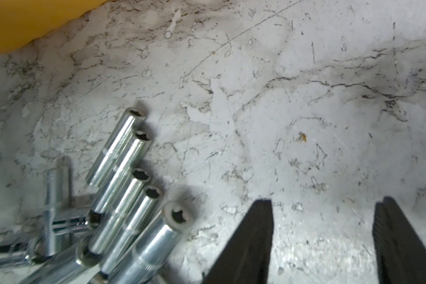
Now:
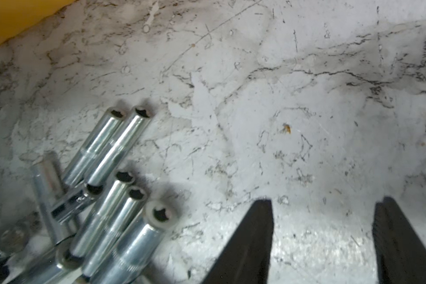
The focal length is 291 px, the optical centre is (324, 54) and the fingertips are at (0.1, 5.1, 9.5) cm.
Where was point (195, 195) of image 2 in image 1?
[211, 198]
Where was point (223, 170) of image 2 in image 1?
[239, 176]
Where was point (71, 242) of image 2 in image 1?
[90, 238]
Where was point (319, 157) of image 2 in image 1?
[334, 167]
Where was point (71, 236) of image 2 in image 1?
[89, 233]
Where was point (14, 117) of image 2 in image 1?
[36, 115]
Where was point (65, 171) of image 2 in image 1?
[87, 170]
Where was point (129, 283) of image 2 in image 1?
[146, 281]
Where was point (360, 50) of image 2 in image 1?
[376, 64]
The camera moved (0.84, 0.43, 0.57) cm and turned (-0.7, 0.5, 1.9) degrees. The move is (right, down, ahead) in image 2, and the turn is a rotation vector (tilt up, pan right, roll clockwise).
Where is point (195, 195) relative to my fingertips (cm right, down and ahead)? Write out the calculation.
Same point in image 1: (211, 198)
Lens distortion: small
Without the rotation = (211, 198) rotated by (0.7, -0.5, -1.9) degrees = (214, 198)
Shift in x = 214 - 195 = 19 px
Pixels from centre = 214 - 324 = -110 px
Depth = (focal length × move right - pixels from centre × move ahead) / shift = (291 × 0.84 - (-110) × 0.57) / 19 = (244.44 - (-62.7)) / 19 = 307.14 / 19 = 16.2 cm
Right of the camera ≈ -7.2 cm
Down from the camera ≈ 7.3 cm
From the fingertips = (right, down, depth) - fingertips = (-7.2, 7.3, 16.2) - (0.1, 5.1, 9.5) = (-7.3, 2.2, 6.7) cm
Would the fingertips close on that exact spot? no
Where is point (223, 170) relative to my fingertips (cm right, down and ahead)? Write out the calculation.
Same point in image 1: (239, 176)
Lens distortion: small
Without the rotation = (239, 176) rotated by (0.7, -0.5, -1.9) degrees = (241, 175)
Shift in x = 241 - 223 = 18 px
Pixels from centre = 241 - 324 = -83 px
Depth = (focal length × move right - pixels from centre × move ahead) / shift = (291 × 0.84 - (-83) × 0.57) / 18 = (244.44 - (-47.31)) / 18 = 291.75 / 18 = 16.2 cm
Right of the camera ≈ -5.6 cm
Down from the camera ≈ 6.1 cm
From the fingertips = (right, down, depth) - fingertips = (-5.6, 6.1, 16.2) - (0.1, 5.1, 9.5) = (-5.7, 1.0, 6.7) cm
Would the fingertips close on that exact spot? no
